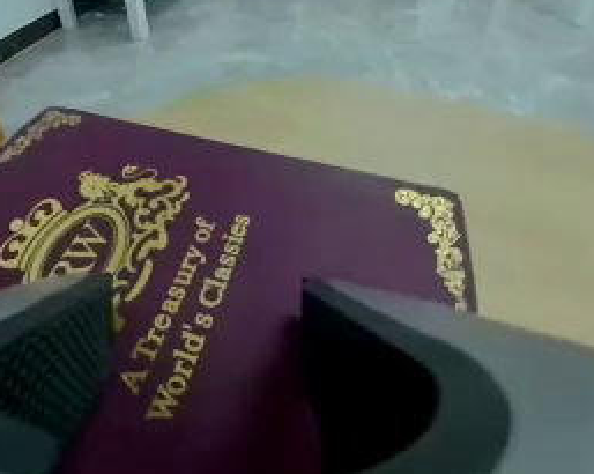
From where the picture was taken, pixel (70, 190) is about 112 millimetres away.
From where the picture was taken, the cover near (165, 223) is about 116 millimetres away.
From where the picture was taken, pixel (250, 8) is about 1313 millimetres away.
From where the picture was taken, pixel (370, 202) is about 130 millimetres away.
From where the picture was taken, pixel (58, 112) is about 121 millimetres away.
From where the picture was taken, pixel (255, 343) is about 110 millimetres away.
